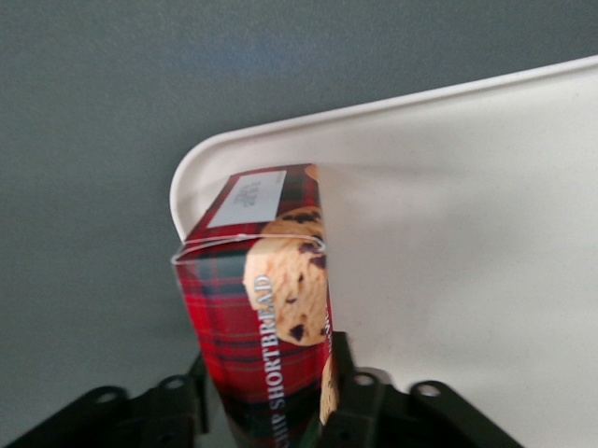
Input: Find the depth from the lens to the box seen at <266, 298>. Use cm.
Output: 9.7 cm
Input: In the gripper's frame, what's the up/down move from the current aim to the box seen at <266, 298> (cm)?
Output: Up: 4.5 cm
